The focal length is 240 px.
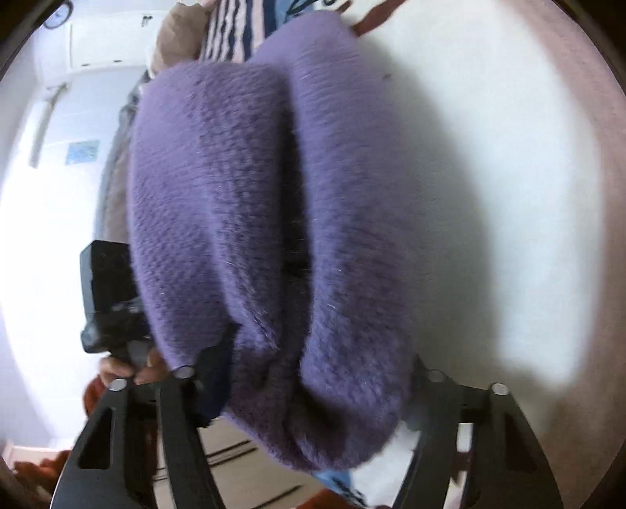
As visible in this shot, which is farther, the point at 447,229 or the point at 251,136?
the point at 447,229

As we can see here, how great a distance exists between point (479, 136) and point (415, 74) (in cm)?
5.6

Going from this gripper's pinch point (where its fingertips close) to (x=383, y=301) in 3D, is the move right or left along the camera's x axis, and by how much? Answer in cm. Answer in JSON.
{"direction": "right", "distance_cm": 2.3}

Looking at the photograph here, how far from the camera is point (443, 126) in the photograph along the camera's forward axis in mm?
97

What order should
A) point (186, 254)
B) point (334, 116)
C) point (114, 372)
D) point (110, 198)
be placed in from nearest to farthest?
point (334, 116)
point (186, 254)
point (114, 372)
point (110, 198)

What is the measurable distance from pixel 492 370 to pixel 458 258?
0.065m

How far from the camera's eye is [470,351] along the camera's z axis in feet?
0.337

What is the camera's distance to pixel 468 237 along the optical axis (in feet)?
0.324

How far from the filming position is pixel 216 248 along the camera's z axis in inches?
3.52

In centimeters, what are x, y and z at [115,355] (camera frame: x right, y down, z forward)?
(-21.2, 10.0, 18.8)

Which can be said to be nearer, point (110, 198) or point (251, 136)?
point (251, 136)

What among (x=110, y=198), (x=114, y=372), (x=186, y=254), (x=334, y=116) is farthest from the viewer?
(x=110, y=198)

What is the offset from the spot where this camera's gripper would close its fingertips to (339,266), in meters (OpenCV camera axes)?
(0.009, -0.036, -0.055)

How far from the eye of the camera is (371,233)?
7.3cm

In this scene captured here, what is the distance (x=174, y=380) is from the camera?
2.74 inches

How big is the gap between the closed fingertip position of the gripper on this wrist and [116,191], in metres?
0.778

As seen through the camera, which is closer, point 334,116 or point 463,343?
point 334,116

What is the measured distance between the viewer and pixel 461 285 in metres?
0.105

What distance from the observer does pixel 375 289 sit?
0.074 m

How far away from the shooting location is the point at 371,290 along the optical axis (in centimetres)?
7.4

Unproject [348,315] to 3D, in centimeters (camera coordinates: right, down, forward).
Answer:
(1.3, 1.6, 7.5)

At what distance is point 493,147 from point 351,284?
0.322 feet

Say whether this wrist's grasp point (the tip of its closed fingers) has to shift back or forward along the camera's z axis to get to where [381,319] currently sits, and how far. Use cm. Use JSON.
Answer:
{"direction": "back", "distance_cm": 5.4}

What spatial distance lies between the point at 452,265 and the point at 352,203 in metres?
0.072

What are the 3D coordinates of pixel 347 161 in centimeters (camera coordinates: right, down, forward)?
(1.3, -3.3, 7.2)

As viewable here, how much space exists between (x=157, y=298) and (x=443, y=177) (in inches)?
6.02
